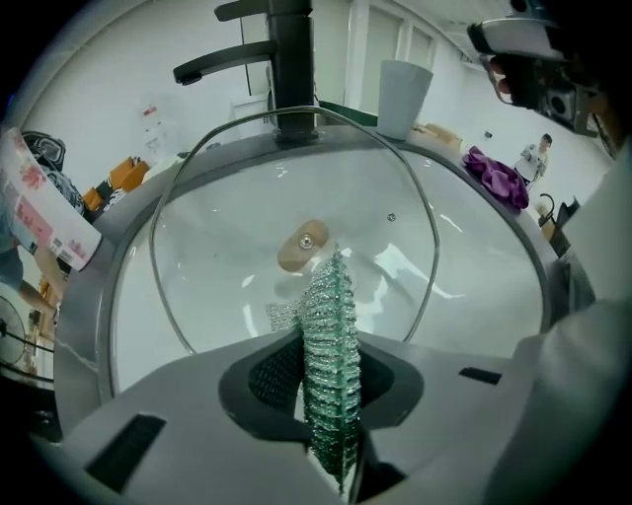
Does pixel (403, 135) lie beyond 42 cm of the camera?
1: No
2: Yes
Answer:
1
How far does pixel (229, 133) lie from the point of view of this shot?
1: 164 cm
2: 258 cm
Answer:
1
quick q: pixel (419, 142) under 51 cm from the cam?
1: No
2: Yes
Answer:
2
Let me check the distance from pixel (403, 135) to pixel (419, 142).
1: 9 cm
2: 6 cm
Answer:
2
